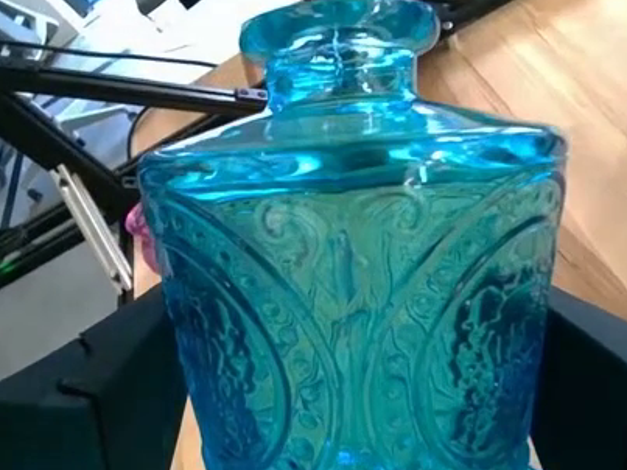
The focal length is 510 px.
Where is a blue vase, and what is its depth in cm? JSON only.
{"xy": [353, 213], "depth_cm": 6.1}
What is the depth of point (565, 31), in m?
0.458
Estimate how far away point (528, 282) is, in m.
0.069
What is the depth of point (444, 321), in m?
0.065
